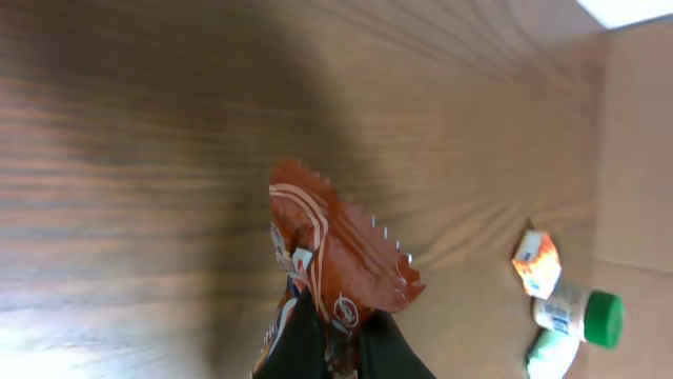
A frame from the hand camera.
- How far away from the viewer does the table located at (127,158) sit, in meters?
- Maybe 0.163 meters.
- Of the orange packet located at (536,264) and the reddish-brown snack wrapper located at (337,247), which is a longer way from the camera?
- The orange packet is the farther one.
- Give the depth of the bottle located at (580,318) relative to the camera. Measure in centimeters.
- Around 42.1 centimeters.
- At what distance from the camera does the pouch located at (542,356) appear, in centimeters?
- 47.1 centimeters, roughly.
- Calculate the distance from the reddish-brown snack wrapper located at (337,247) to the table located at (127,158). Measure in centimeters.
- Just about 13.1 centimeters.
